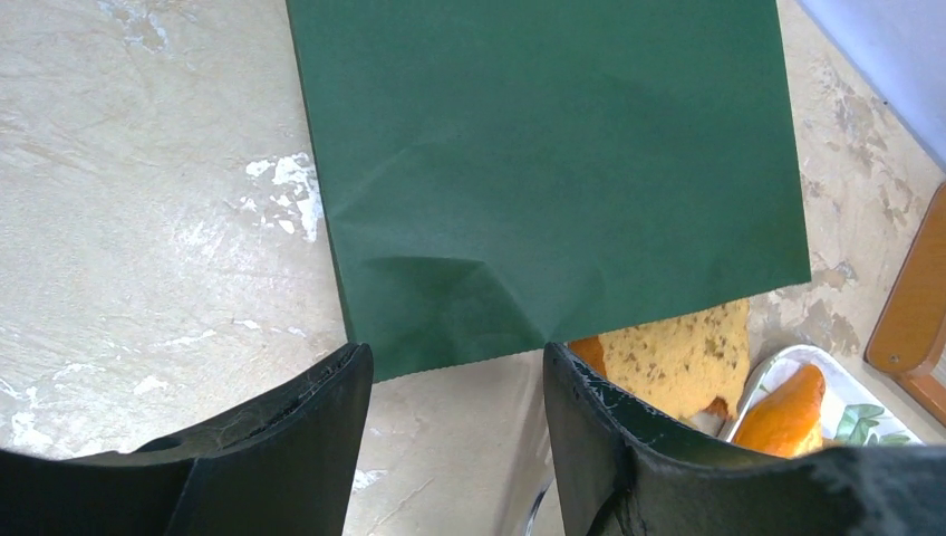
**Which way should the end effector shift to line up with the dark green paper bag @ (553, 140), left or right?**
Right.

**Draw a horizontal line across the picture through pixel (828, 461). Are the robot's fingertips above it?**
Yes.

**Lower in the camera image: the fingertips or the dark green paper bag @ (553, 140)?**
The fingertips.

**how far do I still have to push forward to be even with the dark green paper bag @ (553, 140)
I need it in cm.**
Around 10.0 cm.

